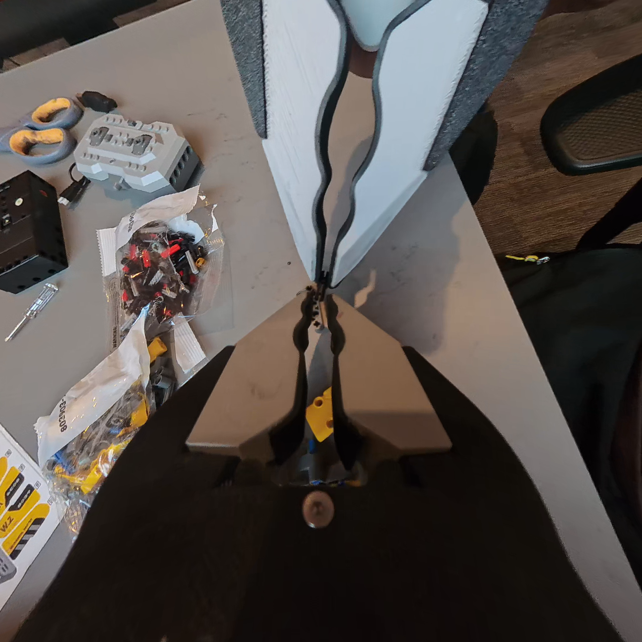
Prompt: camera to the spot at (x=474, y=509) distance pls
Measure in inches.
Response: ~2.1 in

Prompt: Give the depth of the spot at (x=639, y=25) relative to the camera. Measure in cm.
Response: ~99.8 cm

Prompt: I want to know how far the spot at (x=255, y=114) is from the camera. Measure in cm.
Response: ~9.7 cm

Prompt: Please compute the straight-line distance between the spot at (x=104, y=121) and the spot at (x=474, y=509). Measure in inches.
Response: ~14.4 in

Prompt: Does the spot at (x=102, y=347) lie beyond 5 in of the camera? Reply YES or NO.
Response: YES

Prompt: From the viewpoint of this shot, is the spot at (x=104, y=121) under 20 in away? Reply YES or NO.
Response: YES

